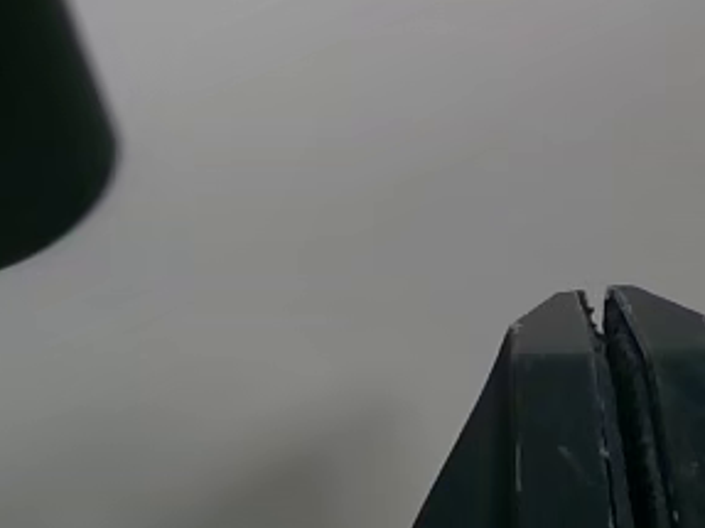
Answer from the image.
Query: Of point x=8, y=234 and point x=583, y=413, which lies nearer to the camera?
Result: Point x=583, y=413.
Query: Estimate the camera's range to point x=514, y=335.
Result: ~3 in.
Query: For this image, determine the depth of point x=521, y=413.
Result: ~3 in.
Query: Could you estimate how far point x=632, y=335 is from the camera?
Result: ~3 in.
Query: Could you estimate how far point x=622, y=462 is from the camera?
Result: ~3 in.
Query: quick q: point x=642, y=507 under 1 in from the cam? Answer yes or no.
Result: No.
